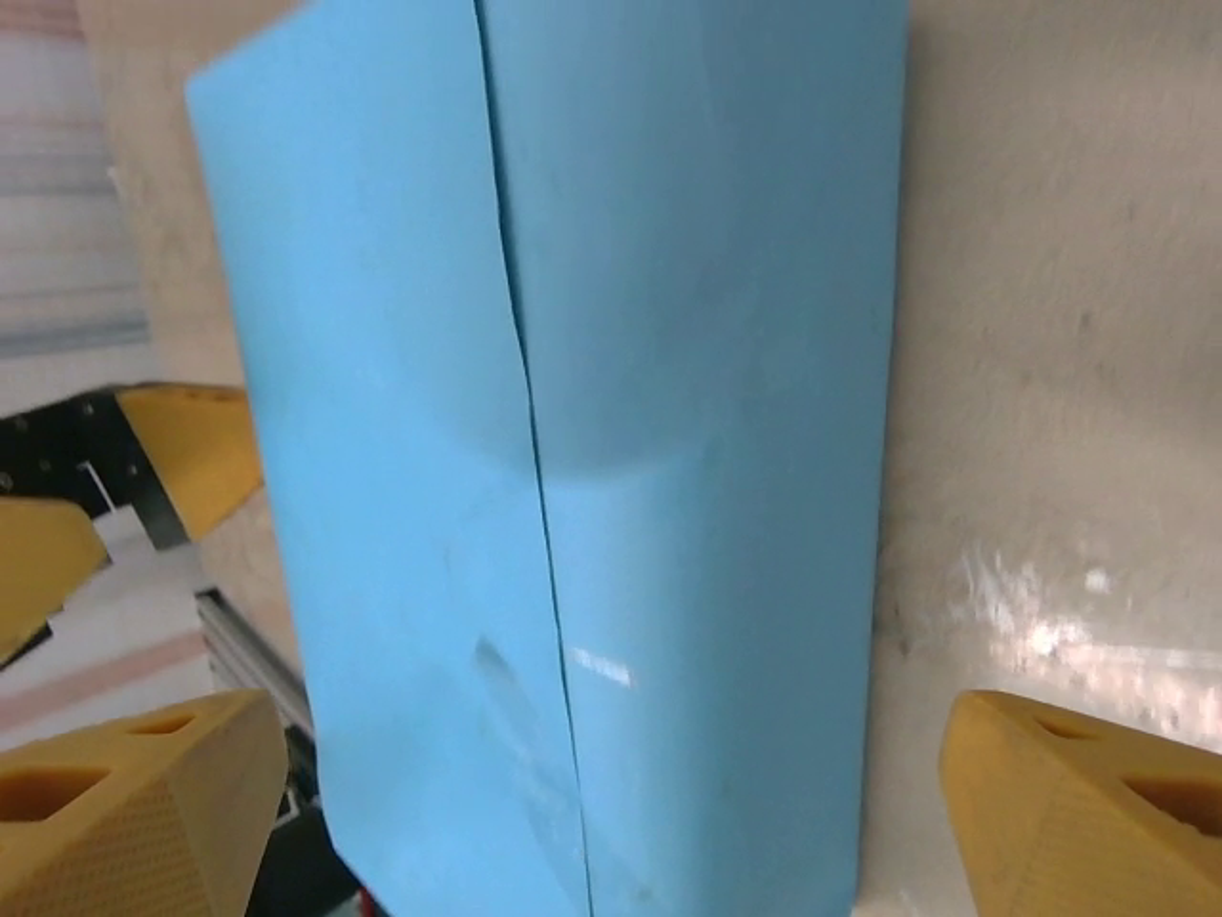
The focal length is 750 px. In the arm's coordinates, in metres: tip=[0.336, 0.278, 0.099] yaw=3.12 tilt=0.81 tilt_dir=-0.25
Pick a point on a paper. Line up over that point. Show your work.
Paper: pixel (575, 440)
Where the gripper would land: (863, 569)
Gap right in the picture ≈ -0.025 m
Gap up in the picture ≈ 0.028 m
Picture right, in the arm's axes = (cos(yaw), sin(yaw)) = (cos(3.12), sin(3.12)) = (-1.000, 0.022)
Picture up, in the arm's axes = (-sin(yaw), cos(yaw)) = (-0.022, -1.000)
Move = gap right × picture right + gap up × picture up = -0.025 × (-1.000, 0.022) + 0.028 × (-0.022, -1.000) = (0.024, -0.029) m
Target = tip + move = (0.336, 0.278) + (0.024, -0.029) = (0.360, 0.249) m
Distance to move = √(0.024² + (-0.029)²) = 0.038 m
Lined up before the move (within 0.02 m)? 0.038 ≥ 0.02, so no
